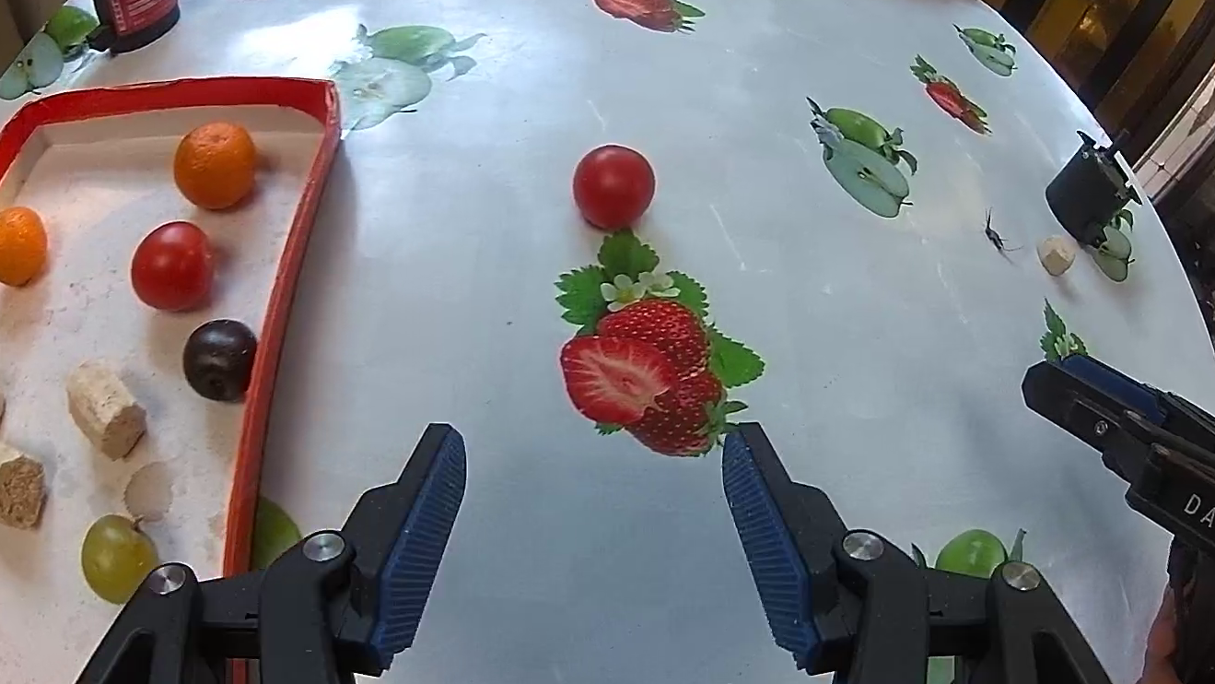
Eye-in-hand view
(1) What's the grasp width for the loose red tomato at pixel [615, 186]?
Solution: around 3.2 centimetres
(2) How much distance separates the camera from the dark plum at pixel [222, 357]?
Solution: around 14.6 centimetres
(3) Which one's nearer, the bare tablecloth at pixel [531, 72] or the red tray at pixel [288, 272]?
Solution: the red tray
